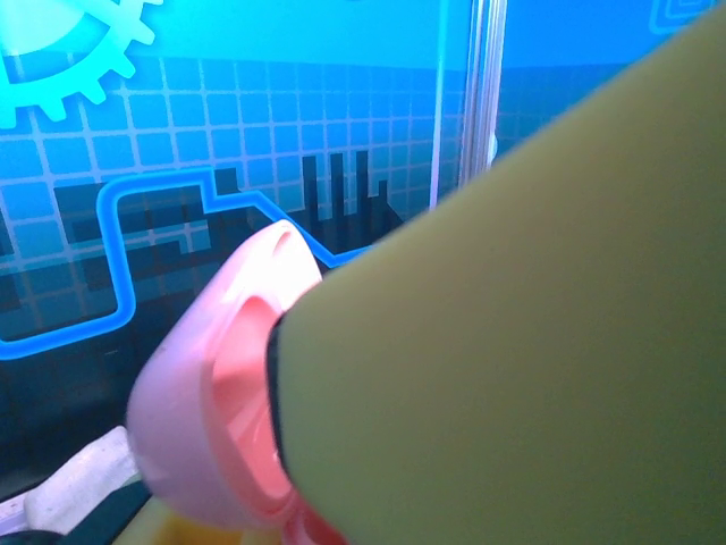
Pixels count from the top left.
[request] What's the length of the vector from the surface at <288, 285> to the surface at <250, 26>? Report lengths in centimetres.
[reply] It comes to 47.3 cm.
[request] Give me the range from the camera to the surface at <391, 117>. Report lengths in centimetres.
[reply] Estimated at 62.0 cm.
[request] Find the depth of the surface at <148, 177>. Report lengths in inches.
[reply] The surface at <148, 177> sits about 17.2 in away.
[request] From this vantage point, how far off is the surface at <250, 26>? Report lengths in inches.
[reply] It's 18.2 in away.
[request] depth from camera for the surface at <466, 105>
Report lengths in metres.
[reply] It's 0.700 m away.
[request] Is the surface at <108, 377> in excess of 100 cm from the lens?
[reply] no
